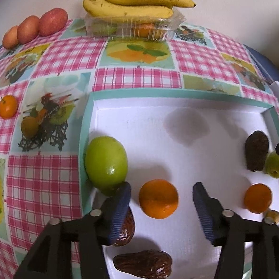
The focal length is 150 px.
In this image, is the mandarin at (158,198) narrower than 0.9 in? No
What's the camera's distance to the fruit-print checked tablecloth at (46,174)? About 4.8 in
